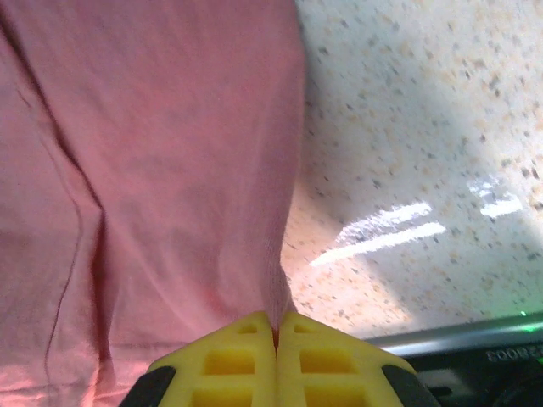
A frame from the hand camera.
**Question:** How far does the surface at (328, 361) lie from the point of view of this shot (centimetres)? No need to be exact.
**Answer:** around 7 centimetres

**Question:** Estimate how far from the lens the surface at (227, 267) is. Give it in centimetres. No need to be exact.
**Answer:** around 18 centimetres

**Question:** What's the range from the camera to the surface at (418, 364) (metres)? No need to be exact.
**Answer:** around 0.18 metres

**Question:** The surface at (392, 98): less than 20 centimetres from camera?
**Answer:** yes

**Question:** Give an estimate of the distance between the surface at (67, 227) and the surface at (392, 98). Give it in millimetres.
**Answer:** around 212 millimetres

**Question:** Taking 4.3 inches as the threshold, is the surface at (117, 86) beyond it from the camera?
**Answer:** yes

